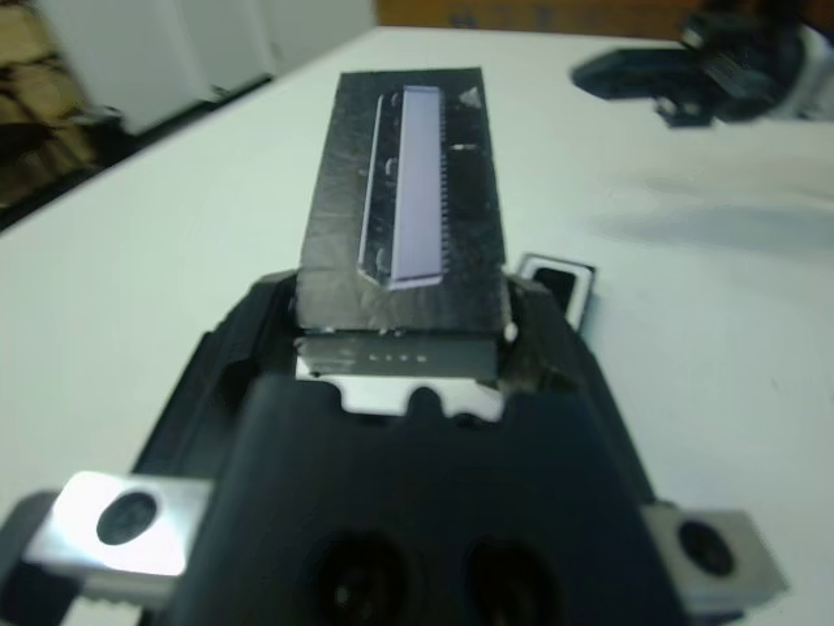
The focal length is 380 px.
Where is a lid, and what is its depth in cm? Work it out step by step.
Location: (404, 196)
Opposite edges: (313, 201), (497, 201)
Size in the image = 497 - 313 = 184 px
Real size ≈ 5.4 cm
Depth = focal length · real size / size in the image = 380 · 5.4 / 184 = 11.2 cm
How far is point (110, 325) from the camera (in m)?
0.30
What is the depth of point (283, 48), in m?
2.27
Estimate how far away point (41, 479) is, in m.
0.22
